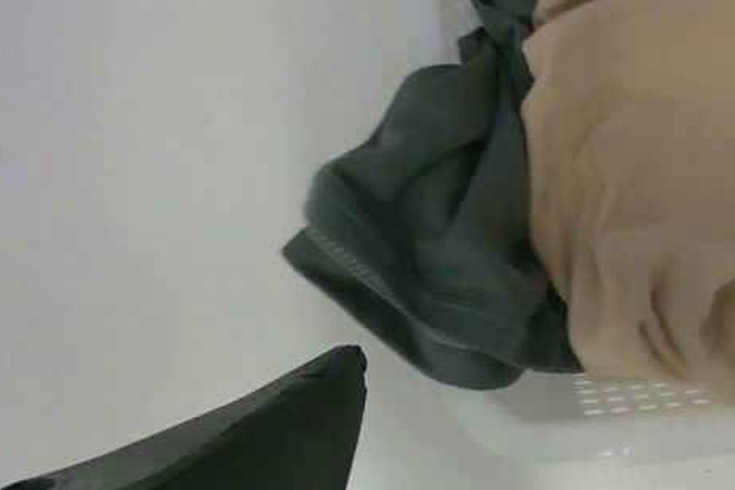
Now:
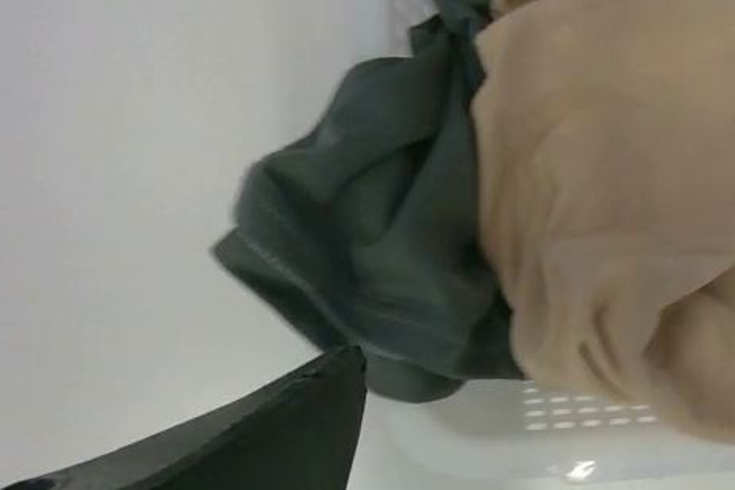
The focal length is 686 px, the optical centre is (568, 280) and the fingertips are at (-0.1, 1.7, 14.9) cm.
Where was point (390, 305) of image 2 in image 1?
[455, 296]
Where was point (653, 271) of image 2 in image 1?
[702, 256]
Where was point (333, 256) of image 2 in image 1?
[399, 251]
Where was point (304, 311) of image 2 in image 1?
[370, 307]
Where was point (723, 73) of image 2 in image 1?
out of view
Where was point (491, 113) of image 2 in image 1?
[539, 114]
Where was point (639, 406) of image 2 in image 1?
[691, 390]
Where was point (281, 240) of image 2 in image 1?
[352, 233]
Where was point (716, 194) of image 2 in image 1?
out of view
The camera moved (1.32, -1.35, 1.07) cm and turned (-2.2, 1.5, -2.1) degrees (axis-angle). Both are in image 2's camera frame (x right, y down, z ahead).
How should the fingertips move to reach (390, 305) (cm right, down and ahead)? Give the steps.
Match in image 1: (455, 296)
Lens distortion: small
Without the rotation = (455, 296) rotated by (2.2, -1.5, 2.1) degrees = (436, 265)
Shift in x = 436 − 390 = 46 px
Pixels from centre = 436 − 568 = -132 px
Depth = (focal length × move right − pixels from centre × move ahead) / shift = (686 × 1.32 − (-132) × 1.07) / 46 = (905.52 − (-141.24)) / 46 = 1046.76 / 46 = 22.8 cm
Right of the camera = (x − centre x) × depth / focal length = (390 − 568) × 22.8 / 686 = -5.9 cm
Down from the camera = (y − centre y) × depth / focal length = (305 − 280) × 22.8 / 686 = 0.8 cm
Offset = (right, down, depth) − fingertips = (-5.9, 0.8, 22.8) − (-0.1, 1.7, 14.9) = (-5.8, -0.9, 7.9) cm
Is that point where the fingertips would close? no
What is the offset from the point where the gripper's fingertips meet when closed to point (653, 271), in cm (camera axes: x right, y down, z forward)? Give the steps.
Match in image 1: (702, 256)
Lens distortion: small
Without the rotation = (702, 256) rotated by (2.2, -1.5, 2.1) degrees = (685, 234)
Shift in y = 234 − 271 = -37 px
Pixels from centre = 234 − 280 = -46 px
Depth = (focal length × move down − pixels from centre × move ahead) / shift = (686 × (-1.35) − (-46) × 1.07) / (-37) = (-926.1 − (-49.22)) / (-37) = -876.88 / (-37) = 23.7 cm
Right of the camera = (x − centre x) × depth / focal length = (653 − 568) × 23.7 / 686 = 2.9 cm
Down from the camera = (y − centre y) × depth / focal length = (271 − 280) × 23.7 / 686 = -0.3 cm
Offset = (right, down, depth) − fingertips = (2.9, -0.3, 23.7) − (-0.1, 1.7, 14.9) = (3.0, -2.0, 8.8) cm
Is that point where the fingertips would close? no
